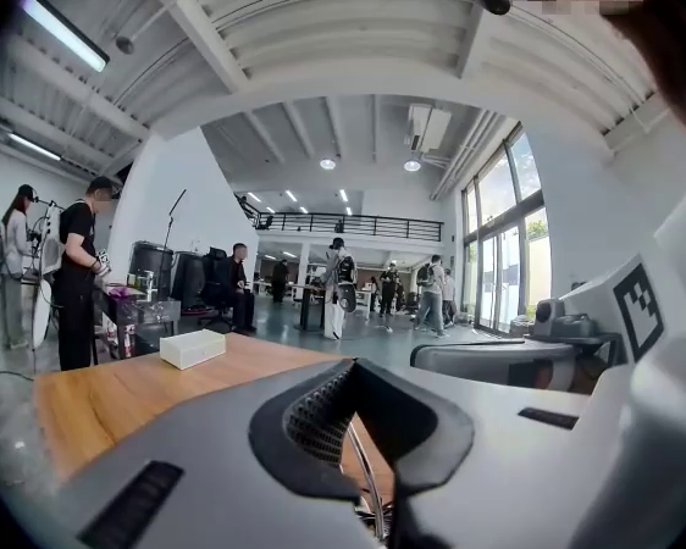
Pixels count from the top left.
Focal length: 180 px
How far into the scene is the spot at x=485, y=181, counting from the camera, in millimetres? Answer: The depth is 4020 millimetres.
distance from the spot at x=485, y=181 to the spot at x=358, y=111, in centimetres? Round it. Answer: approx 426 centimetres
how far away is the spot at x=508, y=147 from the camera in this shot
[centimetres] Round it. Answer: 278 centimetres or so.
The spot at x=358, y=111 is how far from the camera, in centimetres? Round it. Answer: 444 centimetres.
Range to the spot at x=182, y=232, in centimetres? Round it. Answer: That's 259 centimetres.
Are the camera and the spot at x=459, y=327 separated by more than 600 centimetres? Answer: no
